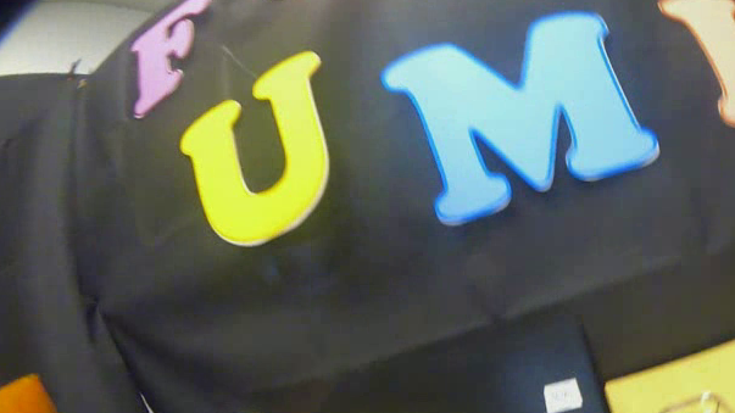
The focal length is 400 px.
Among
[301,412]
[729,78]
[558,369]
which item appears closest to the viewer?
[558,369]

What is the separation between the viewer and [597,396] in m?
0.223

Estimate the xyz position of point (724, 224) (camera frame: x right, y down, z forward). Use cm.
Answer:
(46.6, -0.3, 36.2)

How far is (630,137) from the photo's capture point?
16.38 inches

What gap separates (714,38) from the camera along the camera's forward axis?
0.358 metres

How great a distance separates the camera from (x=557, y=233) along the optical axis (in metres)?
0.455

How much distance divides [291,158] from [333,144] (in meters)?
0.073

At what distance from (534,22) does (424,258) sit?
417 millimetres

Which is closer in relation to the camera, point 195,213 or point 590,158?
point 590,158

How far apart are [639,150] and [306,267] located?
0.508 metres

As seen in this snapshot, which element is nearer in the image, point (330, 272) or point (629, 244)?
point (629, 244)

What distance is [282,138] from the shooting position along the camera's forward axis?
1.990 feet

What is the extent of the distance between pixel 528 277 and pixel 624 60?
14.80 inches

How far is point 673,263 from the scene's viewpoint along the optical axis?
39.2 centimetres

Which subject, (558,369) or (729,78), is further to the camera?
(729,78)

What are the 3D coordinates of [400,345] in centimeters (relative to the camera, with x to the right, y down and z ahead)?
(4.3, 22.9, 53.8)

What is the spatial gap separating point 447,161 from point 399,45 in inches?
8.67

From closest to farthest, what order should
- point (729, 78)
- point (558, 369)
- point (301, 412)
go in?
point (558, 369) → point (729, 78) → point (301, 412)

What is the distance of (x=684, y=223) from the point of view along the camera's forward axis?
38.7 centimetres

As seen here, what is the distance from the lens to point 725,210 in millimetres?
361

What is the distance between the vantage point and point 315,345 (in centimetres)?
59.1

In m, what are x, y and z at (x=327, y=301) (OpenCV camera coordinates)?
(-0.065, 0.159, 0.579)

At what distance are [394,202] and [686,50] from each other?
49.7 cm
